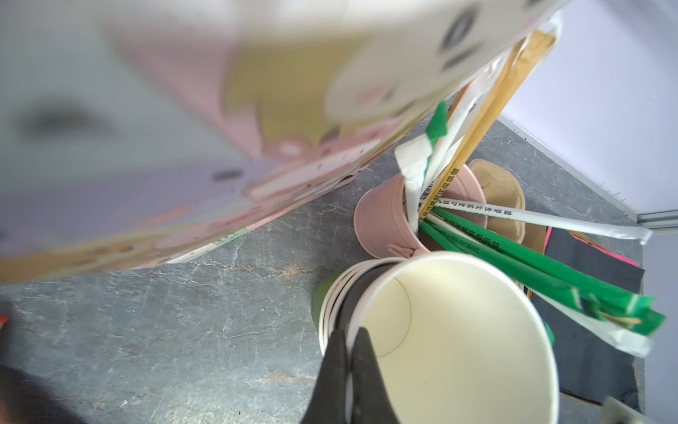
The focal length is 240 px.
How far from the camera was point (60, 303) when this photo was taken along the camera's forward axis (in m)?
0.21

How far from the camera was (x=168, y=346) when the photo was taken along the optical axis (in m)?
0.23

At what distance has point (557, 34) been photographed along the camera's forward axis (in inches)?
4.59

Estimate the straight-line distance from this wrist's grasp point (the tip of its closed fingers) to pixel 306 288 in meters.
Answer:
0.19

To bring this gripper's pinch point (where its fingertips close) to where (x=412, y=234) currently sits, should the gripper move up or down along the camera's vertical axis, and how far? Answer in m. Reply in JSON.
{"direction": "up", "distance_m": 0.031}

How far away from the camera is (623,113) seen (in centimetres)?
39.0

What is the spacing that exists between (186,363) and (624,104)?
0.69 metres

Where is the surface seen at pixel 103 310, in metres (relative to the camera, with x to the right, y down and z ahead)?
(-0.216, 0.086, 0.215)

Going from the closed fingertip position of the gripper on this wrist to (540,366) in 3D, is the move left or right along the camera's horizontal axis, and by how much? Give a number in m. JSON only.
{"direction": "right", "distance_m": 0.078}

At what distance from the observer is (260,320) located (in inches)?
9.99

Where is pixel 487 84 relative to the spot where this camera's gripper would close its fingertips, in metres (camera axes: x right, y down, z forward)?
(0.076, -0.111, 0.029)

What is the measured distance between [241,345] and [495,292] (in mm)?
243

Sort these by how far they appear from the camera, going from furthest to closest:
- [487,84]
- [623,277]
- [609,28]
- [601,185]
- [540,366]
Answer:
1. [601,185]
2. [623,277]
3. [609,28]
4. [487,84]
5. [540,366]

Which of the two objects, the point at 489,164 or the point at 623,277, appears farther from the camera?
the point at 623,277

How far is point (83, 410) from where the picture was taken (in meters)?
0.20

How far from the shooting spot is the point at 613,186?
1.723 ft

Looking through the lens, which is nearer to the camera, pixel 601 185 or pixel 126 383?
pixel 126 383

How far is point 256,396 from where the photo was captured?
241 millimetres

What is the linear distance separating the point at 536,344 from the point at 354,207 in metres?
0.23

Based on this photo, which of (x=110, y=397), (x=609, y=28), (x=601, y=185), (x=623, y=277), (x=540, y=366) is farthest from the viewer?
(x=601, y=185)

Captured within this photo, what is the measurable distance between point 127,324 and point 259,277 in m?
0.12

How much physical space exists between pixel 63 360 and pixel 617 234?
17.59 inches

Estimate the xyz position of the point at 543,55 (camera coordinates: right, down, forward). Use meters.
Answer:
(0.105, -0.075, 0.124)

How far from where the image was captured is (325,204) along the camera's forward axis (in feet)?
0.98

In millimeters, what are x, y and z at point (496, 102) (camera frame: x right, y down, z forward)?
(93, -60, 143)

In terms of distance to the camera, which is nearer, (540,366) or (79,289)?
(540,366)

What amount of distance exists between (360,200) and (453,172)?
0.14 m
